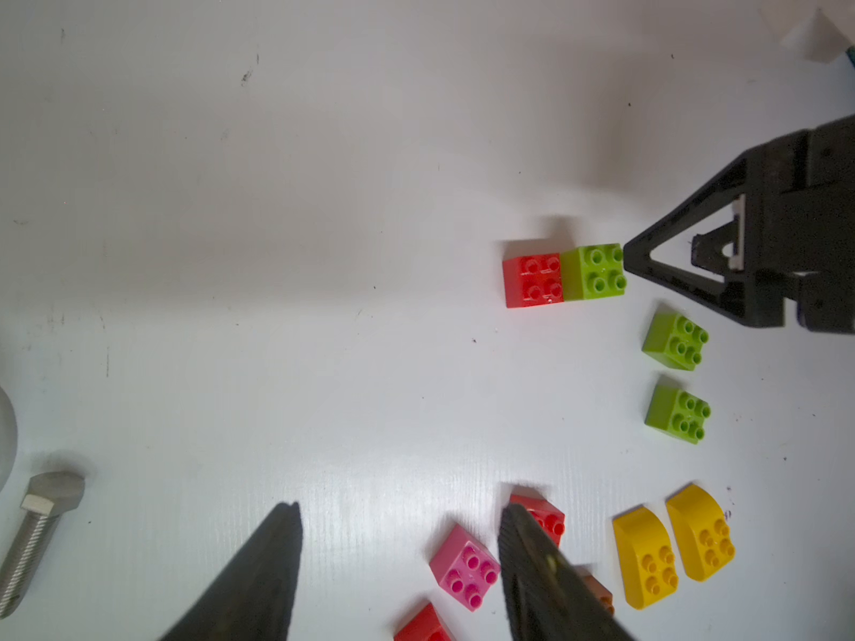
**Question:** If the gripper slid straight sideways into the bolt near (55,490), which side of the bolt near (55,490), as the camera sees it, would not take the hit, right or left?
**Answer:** left

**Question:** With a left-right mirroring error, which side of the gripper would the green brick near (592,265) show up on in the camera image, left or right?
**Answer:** left

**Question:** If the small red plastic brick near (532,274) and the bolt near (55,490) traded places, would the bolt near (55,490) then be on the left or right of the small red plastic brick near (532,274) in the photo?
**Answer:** right

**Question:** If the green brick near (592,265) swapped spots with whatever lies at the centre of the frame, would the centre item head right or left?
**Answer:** right

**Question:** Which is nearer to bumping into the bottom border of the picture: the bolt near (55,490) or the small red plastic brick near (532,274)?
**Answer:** the bolt

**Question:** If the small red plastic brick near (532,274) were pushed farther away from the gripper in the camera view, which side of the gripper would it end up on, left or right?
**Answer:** right

